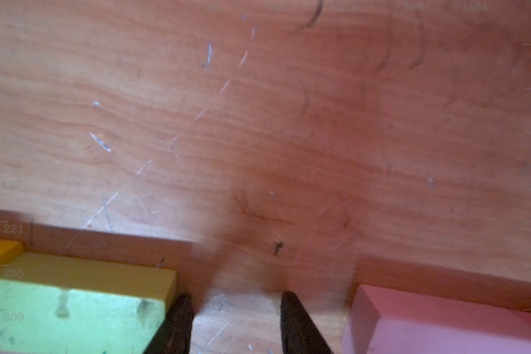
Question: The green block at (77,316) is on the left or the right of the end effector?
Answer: Left.

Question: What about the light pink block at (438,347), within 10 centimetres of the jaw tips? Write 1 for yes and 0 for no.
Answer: 1

